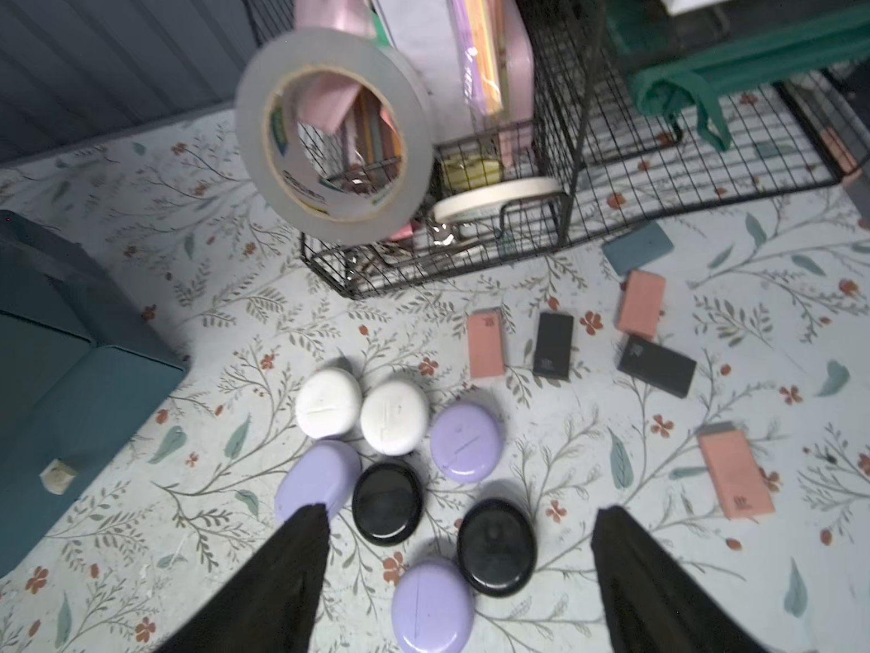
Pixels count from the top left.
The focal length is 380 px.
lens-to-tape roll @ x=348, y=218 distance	237 millimetres
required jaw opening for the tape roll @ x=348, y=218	111 millimetres
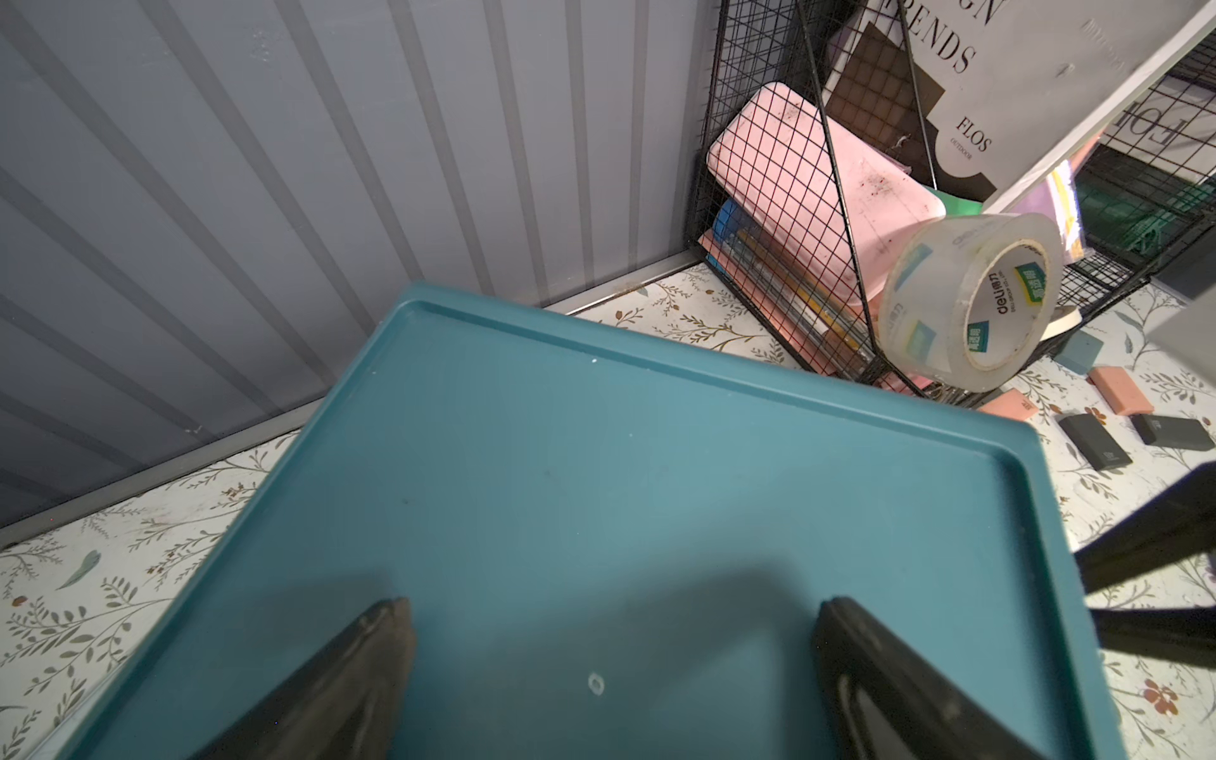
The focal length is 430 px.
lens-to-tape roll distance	258 millimetres
